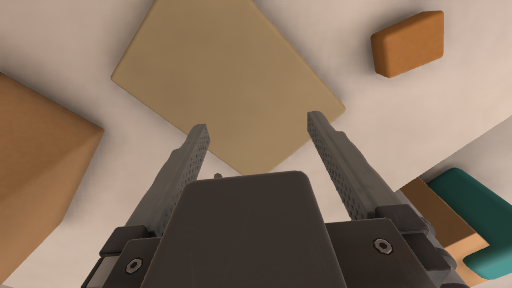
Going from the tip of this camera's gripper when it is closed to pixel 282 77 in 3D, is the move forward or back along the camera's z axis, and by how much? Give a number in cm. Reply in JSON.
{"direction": "forward", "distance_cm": 5.3}

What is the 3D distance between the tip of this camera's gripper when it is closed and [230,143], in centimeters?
10.2

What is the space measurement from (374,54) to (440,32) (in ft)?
0.18

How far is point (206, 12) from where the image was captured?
0.628 ft

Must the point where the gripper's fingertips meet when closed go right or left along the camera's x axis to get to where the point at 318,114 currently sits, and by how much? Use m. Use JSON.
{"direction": "right", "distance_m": 0.045}

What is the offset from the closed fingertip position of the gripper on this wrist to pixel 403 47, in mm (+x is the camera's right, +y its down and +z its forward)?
(144, -81, 34)

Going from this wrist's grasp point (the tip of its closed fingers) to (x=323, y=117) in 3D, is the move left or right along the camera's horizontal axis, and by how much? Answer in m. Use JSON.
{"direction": "right", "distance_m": 0.048}

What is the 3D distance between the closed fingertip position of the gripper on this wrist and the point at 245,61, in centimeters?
8.5

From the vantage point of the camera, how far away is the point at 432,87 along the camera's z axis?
0.827ft

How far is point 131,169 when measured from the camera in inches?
12.41

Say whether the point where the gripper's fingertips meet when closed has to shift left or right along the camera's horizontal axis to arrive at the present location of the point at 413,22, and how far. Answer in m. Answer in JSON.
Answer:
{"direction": "right", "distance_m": 0.147}

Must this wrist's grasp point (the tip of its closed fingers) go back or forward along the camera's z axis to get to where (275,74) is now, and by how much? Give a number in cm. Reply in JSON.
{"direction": "forward", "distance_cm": 5.2}

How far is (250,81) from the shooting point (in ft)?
0.73

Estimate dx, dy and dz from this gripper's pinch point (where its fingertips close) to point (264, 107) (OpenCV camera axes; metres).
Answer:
(0.009, -0.028, 0.071)

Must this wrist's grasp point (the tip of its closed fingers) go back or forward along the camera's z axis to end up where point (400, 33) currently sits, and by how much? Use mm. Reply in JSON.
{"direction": "forward", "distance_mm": 28}

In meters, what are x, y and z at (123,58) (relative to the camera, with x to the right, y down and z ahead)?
(-0.136, -0.088, 0.212)

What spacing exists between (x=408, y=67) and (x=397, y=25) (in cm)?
4.3

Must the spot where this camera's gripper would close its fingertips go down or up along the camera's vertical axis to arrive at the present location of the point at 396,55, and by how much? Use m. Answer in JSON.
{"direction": "up", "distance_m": 0.074}

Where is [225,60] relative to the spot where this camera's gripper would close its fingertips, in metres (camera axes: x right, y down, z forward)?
(-0.032, -0.072, 0.045)
